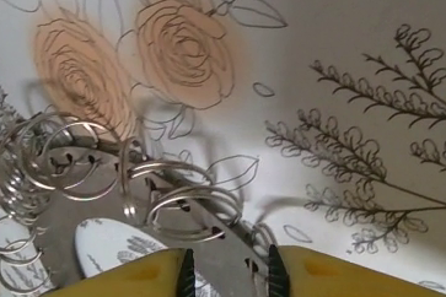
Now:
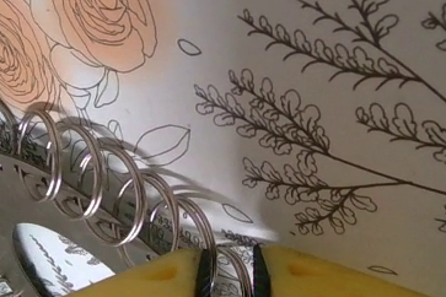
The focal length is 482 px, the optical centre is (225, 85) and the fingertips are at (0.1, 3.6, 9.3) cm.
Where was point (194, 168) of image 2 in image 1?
[260, 193]
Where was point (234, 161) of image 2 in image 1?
[297, 187]
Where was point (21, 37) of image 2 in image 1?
[104, 77]
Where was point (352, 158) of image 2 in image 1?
[406, 185]
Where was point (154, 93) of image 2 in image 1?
[227, 128]
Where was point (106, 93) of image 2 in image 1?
[181, 127]
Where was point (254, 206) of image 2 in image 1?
[314, 228]
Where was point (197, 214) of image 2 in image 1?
[259, 234]
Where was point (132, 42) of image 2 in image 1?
[210, 84]
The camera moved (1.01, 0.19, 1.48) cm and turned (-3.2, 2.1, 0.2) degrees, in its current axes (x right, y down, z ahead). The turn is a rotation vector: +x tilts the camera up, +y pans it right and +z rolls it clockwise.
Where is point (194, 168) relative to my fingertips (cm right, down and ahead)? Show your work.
Same point in image 1: (260, 193)
Lens distortion: small
With the camera's turn undone = (260, 193) rotated by (3.2, -2.1, -0.2) degrees = (242, 165)
Parallax in x = 242 - 194 = 48 px
Pixels from centre = 242 - 225 = 17 px
Depth = (focal length * move right - pixels from centre * move ahead) / parallax = (482 * 1.01 - 17 * 1.48) / 48 = (486.82 - 25.16) / 48 = 461.66 / 48 = 9.6 cm
Right of the camera = (x - centre x) * depth / focal length = (194 - 225) * 9.6 / 482 = -0.6 cm
Down from the camera = (y - centre y) * depth / focal length = (168 - 85) * 9.6 / 482 = 1.7 cm
Offset = (right, down, depth) - fingertips = (-0.6, 1.7, 9.6) - (0.1, 3.6, 9.3) = (-0.7, -1.9, 0.3) cm
Between the fingers? maybe
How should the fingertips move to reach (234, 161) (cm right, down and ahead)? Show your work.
Same point in image 1: (297, 187)
Lens distortion: small
With the camera's turn undone = (297, 187) rotated by (3.2, -2.1, -0.2) degrees = (279, 159)
Parallax in x = 279 - 234 = 45 px
Pixels from centre = 279 - 225 = 54 px
Depth = (focal length * move right - pixels from centre * move ahead) / parallax = (482 * 1.01 - 54 * 1.48) / 45 = (486.82 - 79.92) / 45 = 406.9 / 45 = 9.0 cm
Right of the camera = (x - centre x) * depth / focal length = (234 - 225) * 9.0 / 482 = 0.2 cm
Down from the camera = (y - centre y) * depth / focal length = (161 - 85) * 9.0 / 482 = 1.4 cm
Offset = (right, down, depth) - fingertips = (0.2, 1.4, 9.0) - (0.1, 3.6, 9.3) = (0.1, -2.2, -0.3) cm
Between the fingers? no
